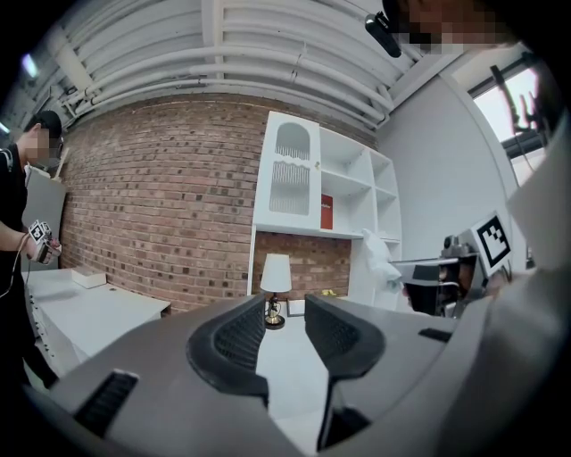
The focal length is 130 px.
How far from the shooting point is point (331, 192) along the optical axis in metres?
0.925

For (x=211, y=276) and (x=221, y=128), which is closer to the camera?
(x=211, y=276)

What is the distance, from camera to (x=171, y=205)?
741 mm

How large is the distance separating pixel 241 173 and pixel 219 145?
0.306 m

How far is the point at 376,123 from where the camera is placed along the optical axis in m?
1.161

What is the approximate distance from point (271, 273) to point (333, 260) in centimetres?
55.6

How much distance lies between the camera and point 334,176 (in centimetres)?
72.0

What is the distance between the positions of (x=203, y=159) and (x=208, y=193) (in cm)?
27.4

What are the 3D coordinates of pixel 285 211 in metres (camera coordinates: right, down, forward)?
(-0.001, -0.071, 0.583)

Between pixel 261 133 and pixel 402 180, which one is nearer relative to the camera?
pixel 261 133

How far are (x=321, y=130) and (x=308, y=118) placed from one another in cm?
59.6

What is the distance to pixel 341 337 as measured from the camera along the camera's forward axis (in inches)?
2.48

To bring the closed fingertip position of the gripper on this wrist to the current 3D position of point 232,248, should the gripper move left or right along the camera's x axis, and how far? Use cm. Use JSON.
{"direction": "left", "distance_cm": 34.1}

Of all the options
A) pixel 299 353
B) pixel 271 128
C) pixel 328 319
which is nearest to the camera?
pixel 328 319

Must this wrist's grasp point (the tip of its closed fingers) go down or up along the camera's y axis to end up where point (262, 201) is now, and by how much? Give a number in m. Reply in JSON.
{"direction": "up", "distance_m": 0.164}

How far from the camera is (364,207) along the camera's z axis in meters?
0.830

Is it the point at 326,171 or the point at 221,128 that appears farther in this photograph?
the point at 221,128

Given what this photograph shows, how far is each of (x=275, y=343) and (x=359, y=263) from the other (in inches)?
27.97

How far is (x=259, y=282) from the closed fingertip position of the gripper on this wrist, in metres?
0.802

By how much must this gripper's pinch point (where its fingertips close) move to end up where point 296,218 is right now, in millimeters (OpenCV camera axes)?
(43, -94, 482)

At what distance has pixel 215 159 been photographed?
0.848 meters

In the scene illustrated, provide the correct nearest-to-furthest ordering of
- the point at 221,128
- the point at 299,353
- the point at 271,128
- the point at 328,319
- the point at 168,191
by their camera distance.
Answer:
the point at 328,319 → the point at 299,353 → the point at 271,128 → the point at 168,191 → the point at 221,128

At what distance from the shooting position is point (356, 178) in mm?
920

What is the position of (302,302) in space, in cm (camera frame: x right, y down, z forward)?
(11.4, 48.1, 79.8)

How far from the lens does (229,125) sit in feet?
2.966

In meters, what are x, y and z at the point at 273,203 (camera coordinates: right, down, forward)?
(-0.050, -0.101, 0.573)

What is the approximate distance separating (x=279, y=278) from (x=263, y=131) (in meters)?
1.100
